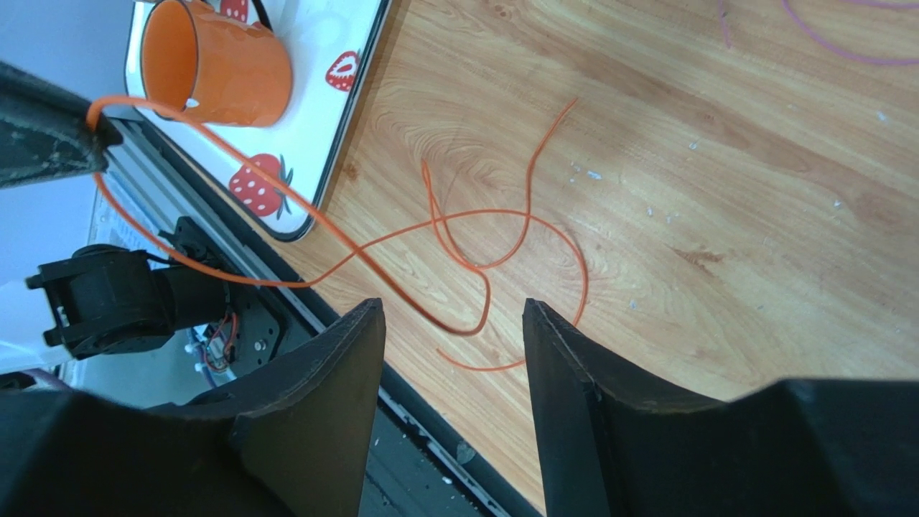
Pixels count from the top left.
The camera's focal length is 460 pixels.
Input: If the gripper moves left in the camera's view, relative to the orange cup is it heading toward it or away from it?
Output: toward it
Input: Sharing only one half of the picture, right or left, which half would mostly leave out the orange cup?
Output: right
